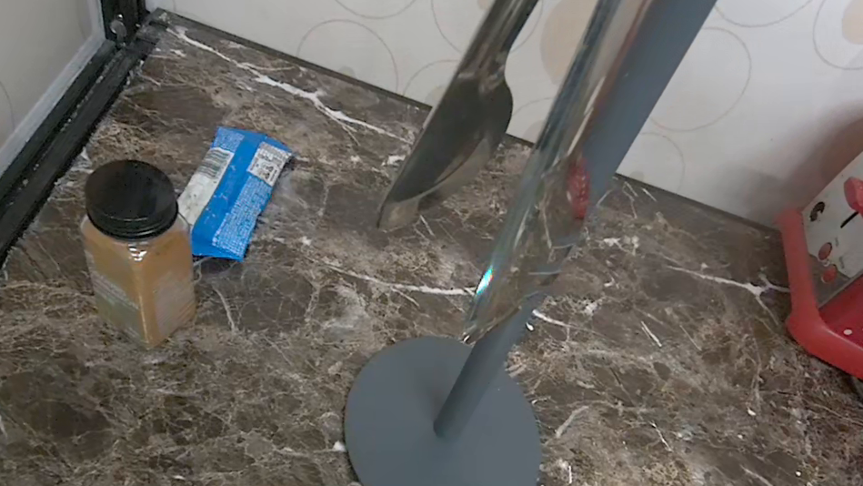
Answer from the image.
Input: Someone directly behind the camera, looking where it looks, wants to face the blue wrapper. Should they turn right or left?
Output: left
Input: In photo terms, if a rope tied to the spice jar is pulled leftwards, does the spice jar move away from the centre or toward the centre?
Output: away from the centre
